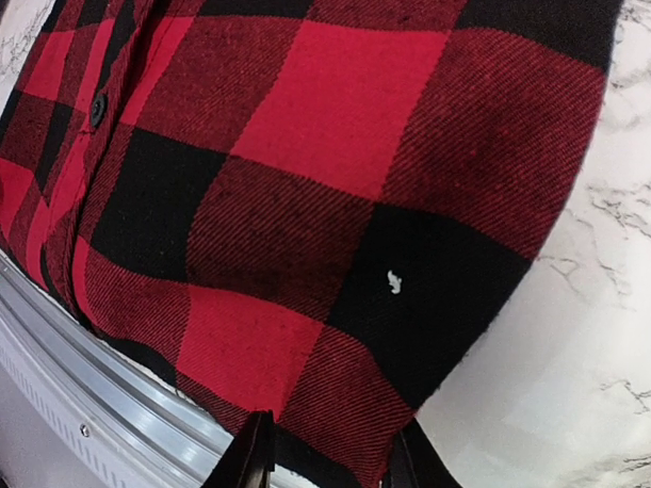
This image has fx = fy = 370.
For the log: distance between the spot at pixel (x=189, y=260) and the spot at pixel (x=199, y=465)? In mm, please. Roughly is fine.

124 mm.

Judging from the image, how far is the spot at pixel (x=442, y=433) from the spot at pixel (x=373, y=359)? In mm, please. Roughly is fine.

47 mm.

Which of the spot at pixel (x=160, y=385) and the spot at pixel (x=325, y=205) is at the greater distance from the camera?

The spot at pixel (x=160, y=385).

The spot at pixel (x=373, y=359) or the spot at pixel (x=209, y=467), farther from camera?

The spot at pixel (x=209, y=467).

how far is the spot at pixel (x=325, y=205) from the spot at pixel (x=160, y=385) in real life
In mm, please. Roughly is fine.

137 mm.

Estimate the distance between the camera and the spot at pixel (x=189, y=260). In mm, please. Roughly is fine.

92 mm.

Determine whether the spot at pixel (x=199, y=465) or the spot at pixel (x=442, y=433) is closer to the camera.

The spot at pixel (x=442, y=433).

